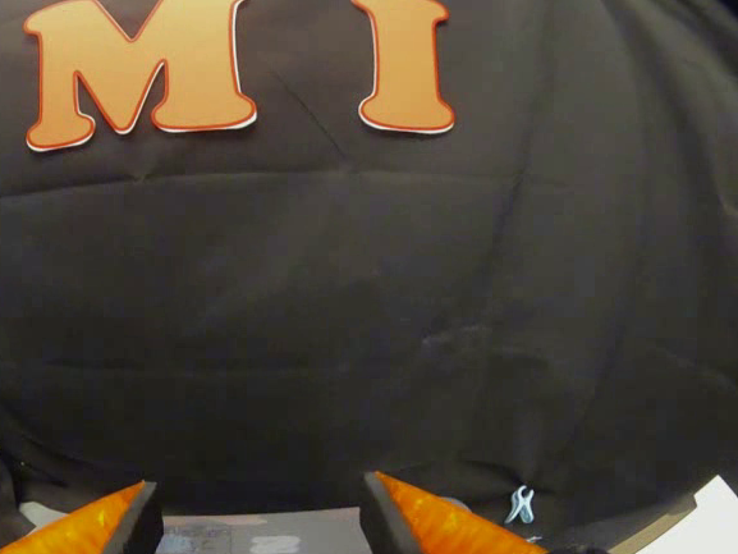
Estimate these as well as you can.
Which is the more distant of the spot at (53, 456) and the spot at (403, 146)? Return JSON. Answer: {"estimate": "spot at (53, 456)"}
Guess how far the black cloth wall at pixel (260, 293) is from the lens. Use cm. Return JSON. Answer: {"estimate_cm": 69.1}
From where the camera stands, is the spot at (1, 457) or the spot at (129, 250) closer? Return JSON. Answer: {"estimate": "spot at (129, 250)"}
Need depth of the spot at (207, 454) from the camera. Use cm. Return JSON. Answer: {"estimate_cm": 81.1}
What distance is there between the spot at (207, 454) and the black cloth wall at pixel (260, 293), in cm? Return JSON. Answer: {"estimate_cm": 47.4}
If I'm looking through this camera, how far away is the spot at (289, 504), in cm? Return JSON. Answer: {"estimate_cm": 91.7}
